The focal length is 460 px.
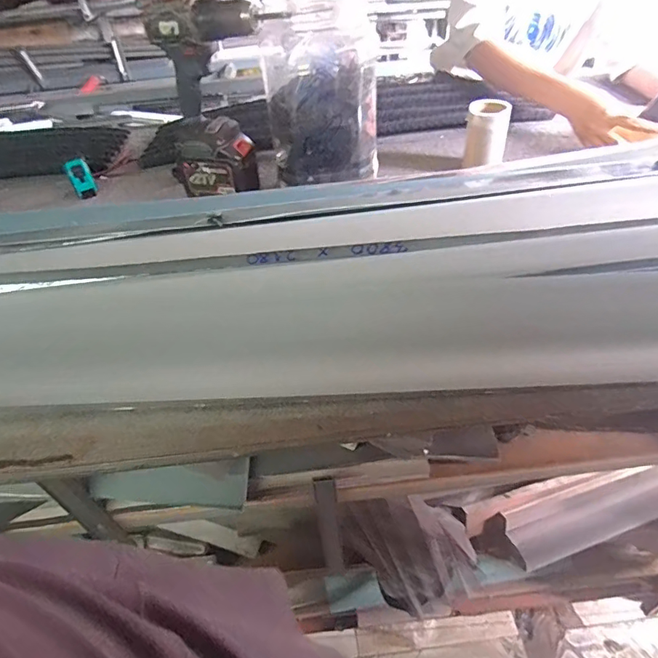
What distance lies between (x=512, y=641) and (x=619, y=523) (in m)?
0.54

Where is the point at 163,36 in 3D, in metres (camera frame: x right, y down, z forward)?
(-0.222, -0.391, 0.599)

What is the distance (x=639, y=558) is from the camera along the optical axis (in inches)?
44.49

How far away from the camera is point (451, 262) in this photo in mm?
529

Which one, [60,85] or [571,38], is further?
[60,85]

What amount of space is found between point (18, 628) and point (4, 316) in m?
0.48

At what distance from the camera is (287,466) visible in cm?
64.0

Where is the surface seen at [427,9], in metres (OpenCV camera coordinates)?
(0.458, -1.492, 2.120)

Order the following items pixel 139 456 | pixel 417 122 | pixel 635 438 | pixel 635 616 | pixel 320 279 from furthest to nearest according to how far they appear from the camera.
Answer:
pixel 635 616, pixel 417 122, pixel 635 438, pixel 320 279, pixel 139 456

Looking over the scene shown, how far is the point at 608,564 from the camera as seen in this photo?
3.756 feet

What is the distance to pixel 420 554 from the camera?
2.654ft

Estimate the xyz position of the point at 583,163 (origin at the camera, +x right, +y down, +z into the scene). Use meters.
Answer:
(0.348, -0.227, 0.637)

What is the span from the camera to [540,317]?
490 mm

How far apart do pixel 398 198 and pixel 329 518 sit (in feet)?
1.76

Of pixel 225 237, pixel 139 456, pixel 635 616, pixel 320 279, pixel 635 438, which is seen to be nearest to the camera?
pixel 139 456

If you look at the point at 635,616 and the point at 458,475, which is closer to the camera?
the point at 458,475

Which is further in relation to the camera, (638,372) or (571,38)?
(571,38)

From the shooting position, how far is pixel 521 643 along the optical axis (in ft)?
3.93

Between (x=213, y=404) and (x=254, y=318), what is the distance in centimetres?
9.5

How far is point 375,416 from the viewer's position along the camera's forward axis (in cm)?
46.6

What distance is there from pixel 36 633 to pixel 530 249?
0.53 metres

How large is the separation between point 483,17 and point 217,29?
0.61m

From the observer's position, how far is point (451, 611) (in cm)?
112.2
